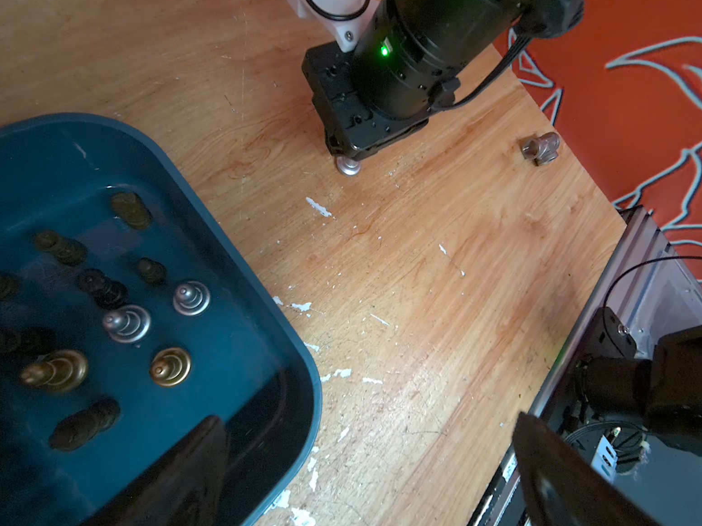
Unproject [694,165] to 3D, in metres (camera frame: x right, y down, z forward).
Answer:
(0.487, -0.129, 0.402)

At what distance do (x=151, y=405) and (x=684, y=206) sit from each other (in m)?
0.705

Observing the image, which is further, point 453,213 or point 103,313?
point 453,213

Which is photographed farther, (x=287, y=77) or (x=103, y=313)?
(x=287, y=77)

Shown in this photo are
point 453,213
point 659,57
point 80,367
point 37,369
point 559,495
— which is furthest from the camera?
point 659,57

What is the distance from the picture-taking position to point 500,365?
1.052ft

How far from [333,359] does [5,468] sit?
20.3cm

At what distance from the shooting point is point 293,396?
23.8 centimetres

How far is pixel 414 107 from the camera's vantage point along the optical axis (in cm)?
20.5

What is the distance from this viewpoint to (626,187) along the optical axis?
47.4cm

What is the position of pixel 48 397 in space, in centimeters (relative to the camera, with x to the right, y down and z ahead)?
(-19.1, 7.9, 20.4)

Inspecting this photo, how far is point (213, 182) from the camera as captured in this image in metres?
0.265

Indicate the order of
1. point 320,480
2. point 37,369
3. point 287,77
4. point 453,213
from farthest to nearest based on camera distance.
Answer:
point 453,213, point 287,77, point 320,480, point 37,369

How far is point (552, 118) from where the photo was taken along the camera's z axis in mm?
491

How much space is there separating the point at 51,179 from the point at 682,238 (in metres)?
0.776

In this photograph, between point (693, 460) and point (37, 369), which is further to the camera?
point (693, 460)

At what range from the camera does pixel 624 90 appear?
0.409m

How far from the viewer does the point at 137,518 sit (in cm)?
6.3

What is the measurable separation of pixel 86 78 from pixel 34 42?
0.136 feet

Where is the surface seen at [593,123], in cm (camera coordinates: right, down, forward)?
(38.3, -20.6, 45.6)

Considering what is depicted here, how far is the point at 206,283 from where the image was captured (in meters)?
0.247

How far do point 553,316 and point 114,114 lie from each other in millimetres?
480

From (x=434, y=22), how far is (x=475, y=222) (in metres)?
0.236
